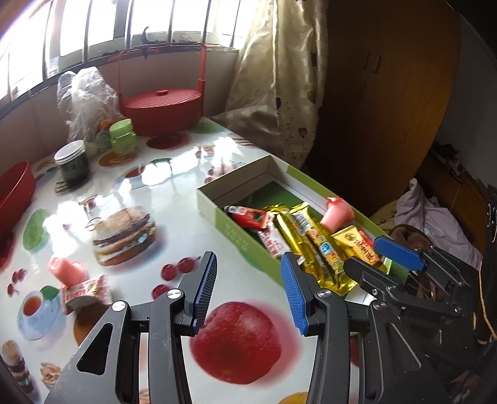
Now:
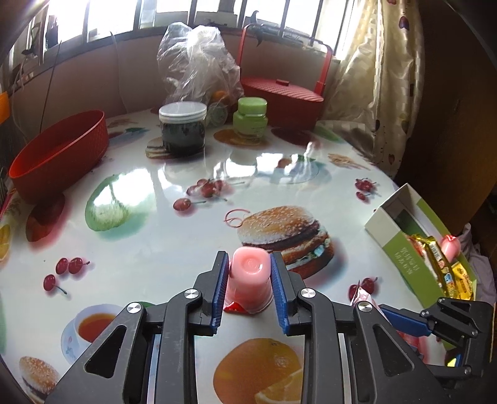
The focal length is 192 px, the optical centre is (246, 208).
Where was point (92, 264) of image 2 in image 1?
[27, 270]
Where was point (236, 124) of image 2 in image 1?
[114, 147]
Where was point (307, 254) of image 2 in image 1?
[132, 242]
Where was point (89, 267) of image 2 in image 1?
[26, 272]
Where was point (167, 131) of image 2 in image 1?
[63, 169]
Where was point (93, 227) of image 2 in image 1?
[27, 248]
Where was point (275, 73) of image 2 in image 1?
[166, 82]
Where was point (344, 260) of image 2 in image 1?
[164, 243]
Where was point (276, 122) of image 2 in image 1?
[152, 132]
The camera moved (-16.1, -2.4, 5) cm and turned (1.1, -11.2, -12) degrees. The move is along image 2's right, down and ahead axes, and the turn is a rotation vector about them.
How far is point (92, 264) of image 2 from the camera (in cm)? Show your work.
Same point in image 1: (27, 270)
Lens distortion: too large to triangulate
Depth ≈ 12.7 cm
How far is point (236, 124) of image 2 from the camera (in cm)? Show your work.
Same point in image 1: (114, 147)
Lens distortion: too large to triangulate
Depth ≈ 30.5 cm
